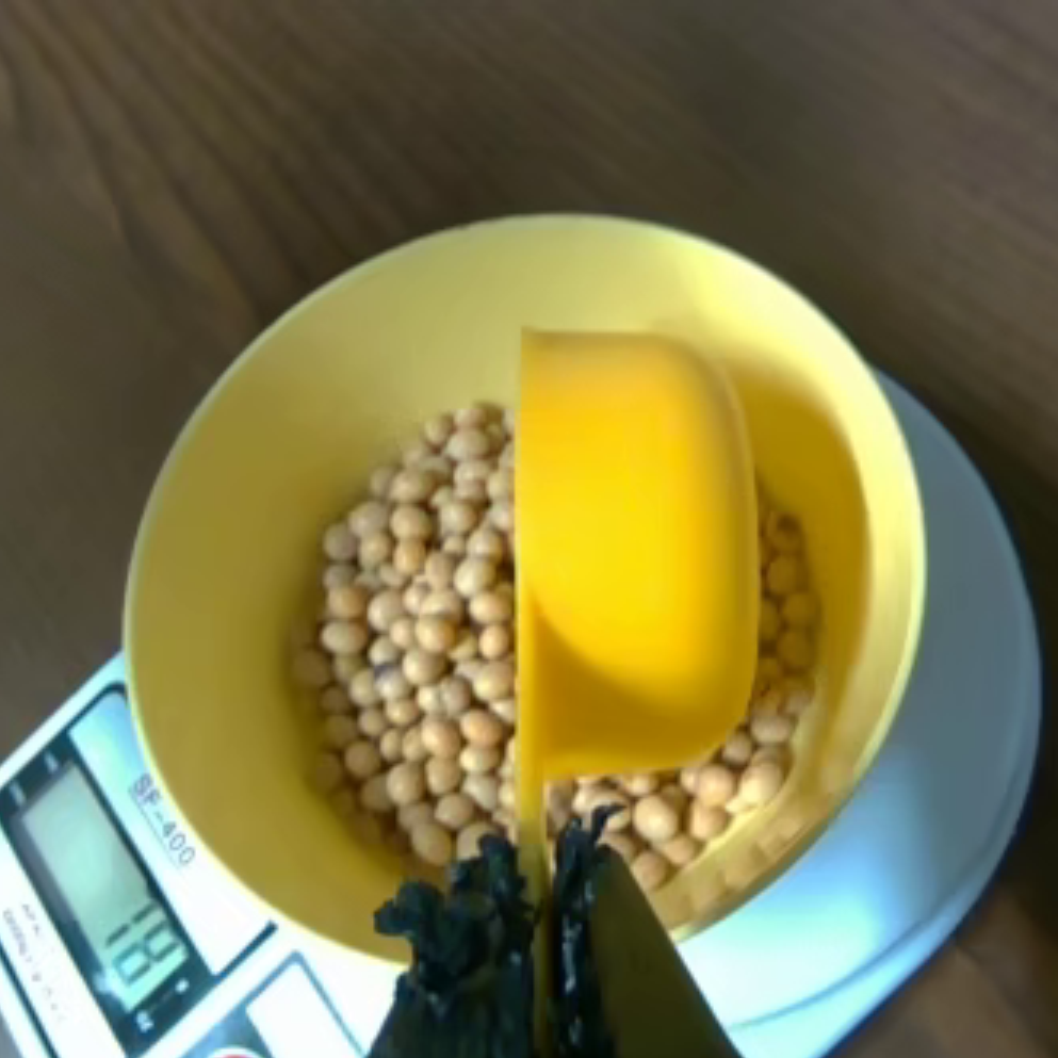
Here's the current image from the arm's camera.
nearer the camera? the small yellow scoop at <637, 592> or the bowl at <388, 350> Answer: the small yellow scoop
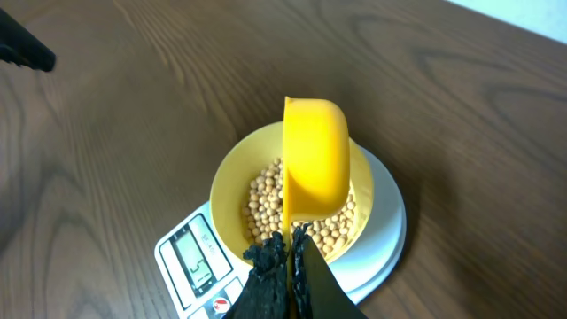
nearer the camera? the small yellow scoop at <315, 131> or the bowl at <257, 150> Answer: the small yellow scoop
